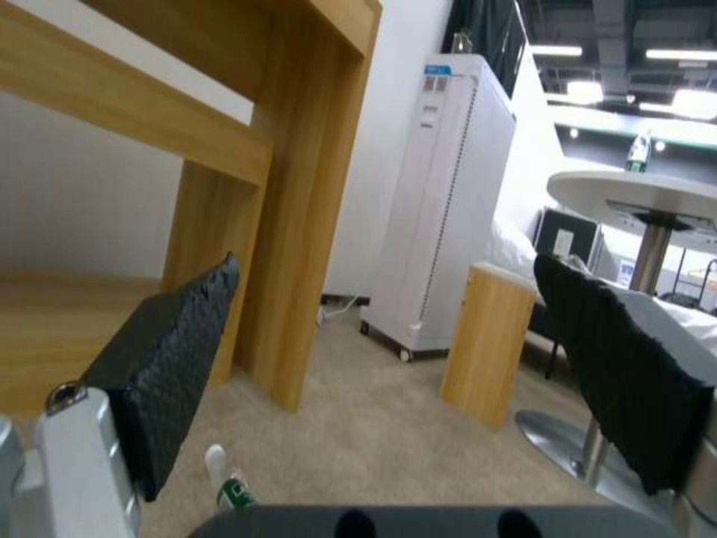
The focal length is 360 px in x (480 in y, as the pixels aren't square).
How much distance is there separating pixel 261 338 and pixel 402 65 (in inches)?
59.45

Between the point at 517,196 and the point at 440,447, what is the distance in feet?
11.085

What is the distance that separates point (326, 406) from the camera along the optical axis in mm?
997

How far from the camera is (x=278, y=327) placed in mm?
932

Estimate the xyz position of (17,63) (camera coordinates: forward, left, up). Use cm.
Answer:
(50.7, 48.8, 21.7)

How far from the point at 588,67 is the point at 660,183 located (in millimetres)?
5849

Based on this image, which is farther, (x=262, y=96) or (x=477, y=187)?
(x=477, y=187)

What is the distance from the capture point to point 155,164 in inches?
43.99

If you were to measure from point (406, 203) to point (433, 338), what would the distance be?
18.86 inches

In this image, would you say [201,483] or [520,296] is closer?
[201,483]

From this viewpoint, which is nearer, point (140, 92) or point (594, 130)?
point (140, 92)

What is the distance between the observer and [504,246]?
244.2 cm

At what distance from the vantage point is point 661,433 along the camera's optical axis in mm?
79

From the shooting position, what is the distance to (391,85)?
1959 mm

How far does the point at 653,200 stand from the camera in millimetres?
1085

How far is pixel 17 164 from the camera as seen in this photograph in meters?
0.877

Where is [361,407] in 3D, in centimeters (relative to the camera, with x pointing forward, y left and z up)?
(106.5, 0.1, -30.8)

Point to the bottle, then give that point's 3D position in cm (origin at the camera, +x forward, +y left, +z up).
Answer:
[228,486], at (54.8, 20.3, -24.9)
